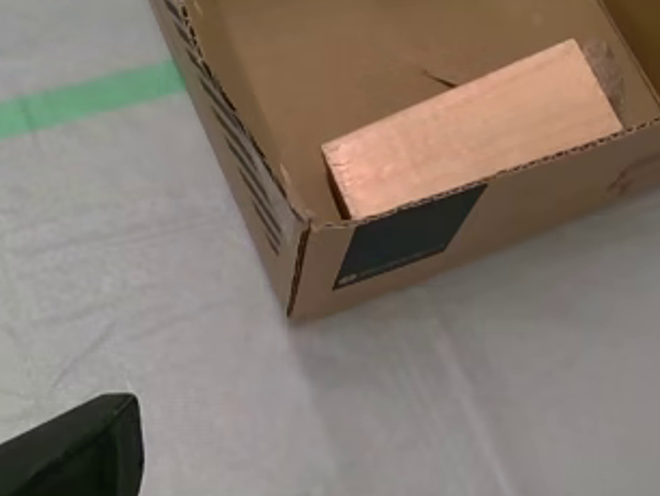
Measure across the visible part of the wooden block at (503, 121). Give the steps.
Physical size ≈ 12.2 cm
Edge pixels: (337, 188), (597, 84)
Size in pixels = √((597 - 337)² + (188 - 84)²) = 280 px
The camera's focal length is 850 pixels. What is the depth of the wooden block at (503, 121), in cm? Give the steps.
Distance from the camera = focal length × physical size / size in pixels = 850 × 12.2 / 280 = 37.0 cm
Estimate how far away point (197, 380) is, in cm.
36.5
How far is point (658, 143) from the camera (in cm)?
35.3
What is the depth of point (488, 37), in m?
0.442
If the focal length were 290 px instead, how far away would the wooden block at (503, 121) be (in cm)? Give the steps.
Distance from the camera = focal length × physical size / size in pixels = 290 × 12.2 / 280 = 12.6 cm
